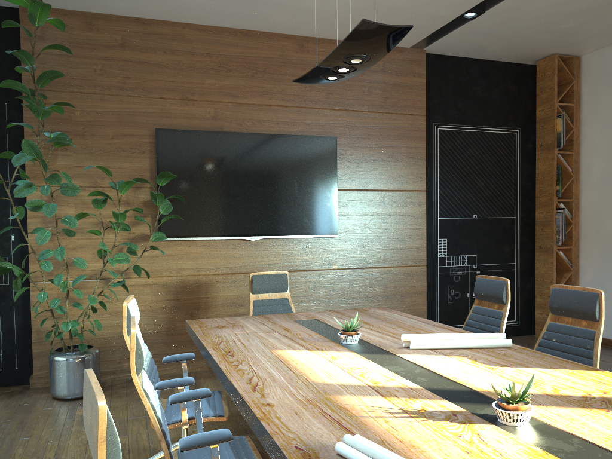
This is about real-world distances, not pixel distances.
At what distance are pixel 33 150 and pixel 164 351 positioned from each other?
252 cm

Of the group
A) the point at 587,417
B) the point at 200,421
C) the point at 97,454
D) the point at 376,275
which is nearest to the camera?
the point at 97,454

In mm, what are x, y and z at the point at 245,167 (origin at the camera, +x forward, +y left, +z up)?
(5781, 662, 943)

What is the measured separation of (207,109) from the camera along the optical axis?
5.69 m

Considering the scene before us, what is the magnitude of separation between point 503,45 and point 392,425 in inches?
231

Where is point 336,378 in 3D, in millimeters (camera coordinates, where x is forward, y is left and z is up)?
(2565, -146, -604)

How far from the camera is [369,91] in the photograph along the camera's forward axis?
631 centimetres

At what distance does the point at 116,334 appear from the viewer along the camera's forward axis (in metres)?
5.48

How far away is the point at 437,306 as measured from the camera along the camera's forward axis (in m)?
6.86

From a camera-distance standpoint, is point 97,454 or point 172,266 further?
point 172,266

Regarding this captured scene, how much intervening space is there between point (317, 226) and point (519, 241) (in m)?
3.01

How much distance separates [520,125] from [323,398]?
6.15 metres

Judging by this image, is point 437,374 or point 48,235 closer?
point 437,374

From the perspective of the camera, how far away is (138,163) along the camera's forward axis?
549cm

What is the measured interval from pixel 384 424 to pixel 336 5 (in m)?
4.48

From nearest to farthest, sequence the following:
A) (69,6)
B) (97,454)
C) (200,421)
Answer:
(97,454)
(200,421)
(69,6)

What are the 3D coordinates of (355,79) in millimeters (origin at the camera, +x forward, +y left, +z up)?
(6247, -582, 2055)

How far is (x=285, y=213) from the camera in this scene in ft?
19.5

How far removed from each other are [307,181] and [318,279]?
1.14 metres

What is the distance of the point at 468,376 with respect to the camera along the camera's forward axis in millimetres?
2562

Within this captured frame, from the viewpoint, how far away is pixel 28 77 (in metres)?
5.12

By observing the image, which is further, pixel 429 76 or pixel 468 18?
pixel 429 76

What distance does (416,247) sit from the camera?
661 centimetres
